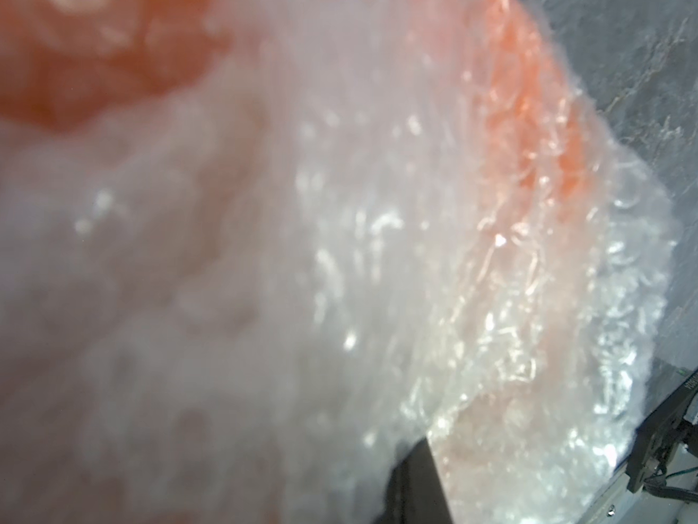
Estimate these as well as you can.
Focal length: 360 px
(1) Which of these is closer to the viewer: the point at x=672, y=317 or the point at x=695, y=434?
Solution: the point at x=672, y=317
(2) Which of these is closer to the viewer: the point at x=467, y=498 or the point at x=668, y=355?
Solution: the point at x=467, y=498
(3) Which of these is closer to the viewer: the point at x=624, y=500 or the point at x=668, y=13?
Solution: the point at x=668, y=13
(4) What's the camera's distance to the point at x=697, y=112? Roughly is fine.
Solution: approximately 6 inches
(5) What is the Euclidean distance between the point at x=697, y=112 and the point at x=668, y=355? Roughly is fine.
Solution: approximately 7 inches
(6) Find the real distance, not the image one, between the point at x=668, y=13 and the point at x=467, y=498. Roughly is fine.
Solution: approximately 6 inches
